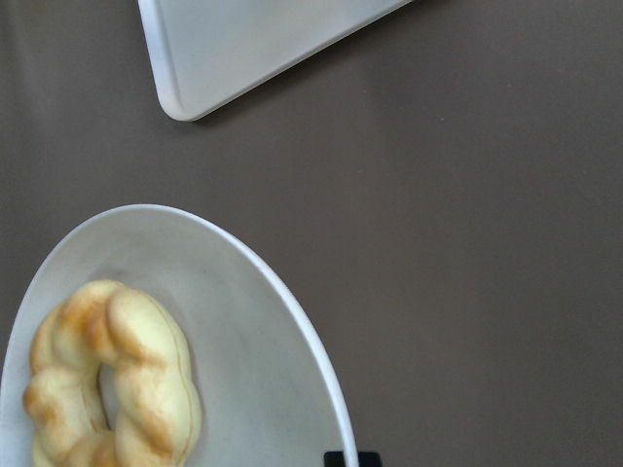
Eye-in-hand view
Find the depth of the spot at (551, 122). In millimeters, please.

Along the camera's viewing axis, the spot at (551, 122) is 255 millimeters out.

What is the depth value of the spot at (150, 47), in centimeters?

The spot at (150, 47) appears at a camera distance of 40.4 centimeters.

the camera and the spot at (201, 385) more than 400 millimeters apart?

no

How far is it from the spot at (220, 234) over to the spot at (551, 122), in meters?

distance from the spot at (220, 234) to the spot at (551, 122) is roughly 0.202 meters

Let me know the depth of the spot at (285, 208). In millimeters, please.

Seen from the camera, the spot at (285, 208) lies at a depth of 337 millimeters.

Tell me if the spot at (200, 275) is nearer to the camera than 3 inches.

no

